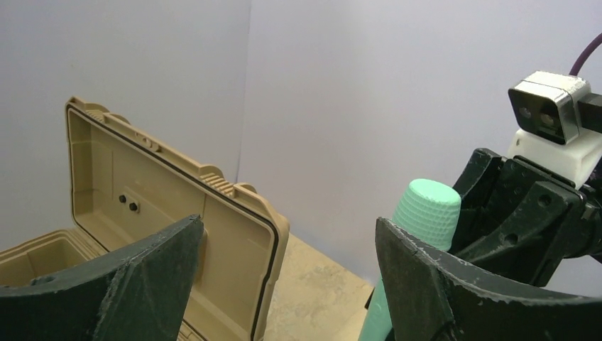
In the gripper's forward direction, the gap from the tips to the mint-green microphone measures 0.039 m.
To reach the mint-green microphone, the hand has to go right.
